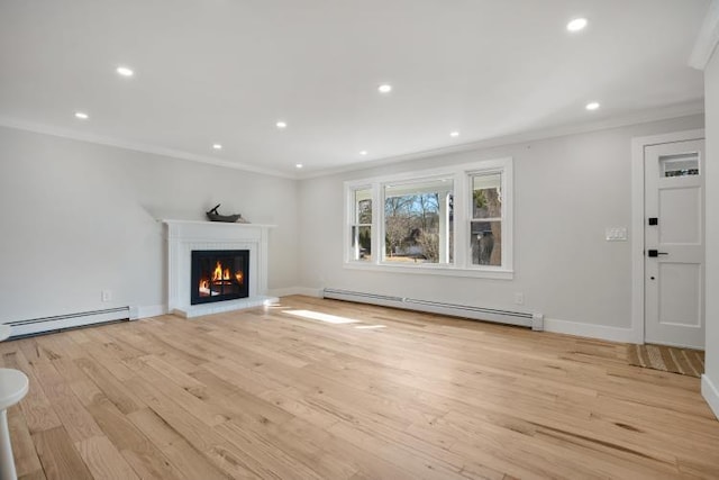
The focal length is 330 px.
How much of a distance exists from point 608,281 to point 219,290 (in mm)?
5407

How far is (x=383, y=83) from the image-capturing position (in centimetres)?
288

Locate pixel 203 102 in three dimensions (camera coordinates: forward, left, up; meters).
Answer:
(3.29, 1.54, 1.36)

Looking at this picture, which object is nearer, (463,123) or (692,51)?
(692,51)

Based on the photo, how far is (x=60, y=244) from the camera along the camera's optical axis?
4.01 metres

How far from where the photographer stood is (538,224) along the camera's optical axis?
416 cm

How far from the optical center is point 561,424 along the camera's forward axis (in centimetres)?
198

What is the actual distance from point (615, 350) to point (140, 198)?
6.05m

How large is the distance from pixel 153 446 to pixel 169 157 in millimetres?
4353

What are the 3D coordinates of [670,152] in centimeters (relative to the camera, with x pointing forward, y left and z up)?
(343, -321, 91)

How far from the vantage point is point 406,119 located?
3727mm

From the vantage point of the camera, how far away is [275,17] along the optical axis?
2041 millimetres

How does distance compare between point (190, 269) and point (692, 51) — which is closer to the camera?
point (692, 51)

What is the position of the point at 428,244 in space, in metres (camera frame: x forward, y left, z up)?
(5.27, -1.09, -0.07)

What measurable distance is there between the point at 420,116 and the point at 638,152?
7.75ft

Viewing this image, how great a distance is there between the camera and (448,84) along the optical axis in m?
2.89

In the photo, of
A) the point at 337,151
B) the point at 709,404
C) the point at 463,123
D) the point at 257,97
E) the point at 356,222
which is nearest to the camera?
the point at 709,404

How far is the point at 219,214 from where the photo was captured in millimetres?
5590

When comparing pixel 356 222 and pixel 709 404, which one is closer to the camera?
pixel 709 404

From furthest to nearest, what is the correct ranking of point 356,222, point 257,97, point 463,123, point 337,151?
point 356,222 → point 337,151 → point 463,123 → point 257,97

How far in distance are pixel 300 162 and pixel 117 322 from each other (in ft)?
11.6

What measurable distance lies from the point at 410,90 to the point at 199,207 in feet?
12.8

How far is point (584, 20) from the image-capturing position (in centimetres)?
205
